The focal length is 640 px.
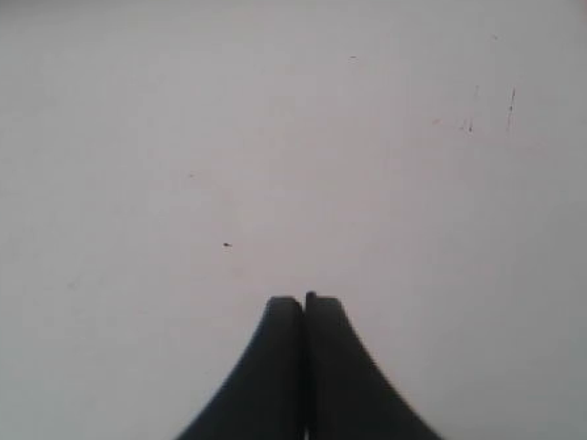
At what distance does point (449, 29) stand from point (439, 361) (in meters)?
0.260

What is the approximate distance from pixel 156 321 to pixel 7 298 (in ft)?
0.243

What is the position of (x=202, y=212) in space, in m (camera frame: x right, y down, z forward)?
(-0.047, -0.004, 0.335)

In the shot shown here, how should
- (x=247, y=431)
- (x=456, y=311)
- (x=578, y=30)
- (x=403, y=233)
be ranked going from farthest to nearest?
1. (x=578, y=30)
2. (x=403, y=233)
3. (x=456, y=311)
4. (x=247, y=431)

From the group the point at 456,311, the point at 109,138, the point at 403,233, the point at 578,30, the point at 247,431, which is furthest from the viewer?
the point at 578,30

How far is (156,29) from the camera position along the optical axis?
460 mm

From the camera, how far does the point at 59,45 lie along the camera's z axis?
45.2 centimetres

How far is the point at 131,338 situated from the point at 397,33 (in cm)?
27.7

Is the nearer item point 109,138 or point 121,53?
point 109,138

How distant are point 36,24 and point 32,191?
181mm

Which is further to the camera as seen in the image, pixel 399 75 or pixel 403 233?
pixel 399 75

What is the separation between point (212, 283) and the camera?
0.994ft

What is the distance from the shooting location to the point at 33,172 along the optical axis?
36.6 cm

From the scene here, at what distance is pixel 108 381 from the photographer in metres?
0.269

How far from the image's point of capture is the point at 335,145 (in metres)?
0.365

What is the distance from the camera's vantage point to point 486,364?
0.865 ft

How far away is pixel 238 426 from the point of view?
7.8 cm

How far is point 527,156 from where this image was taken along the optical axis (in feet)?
1.146

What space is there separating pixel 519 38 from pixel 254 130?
0.193 m

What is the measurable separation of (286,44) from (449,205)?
0.179 metres

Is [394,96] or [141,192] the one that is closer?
[141,192]

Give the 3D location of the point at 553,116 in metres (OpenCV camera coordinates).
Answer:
(0.150, -0.060, 0.371)

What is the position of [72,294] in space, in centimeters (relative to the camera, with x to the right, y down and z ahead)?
(-10.2, 3.4, 30.2)
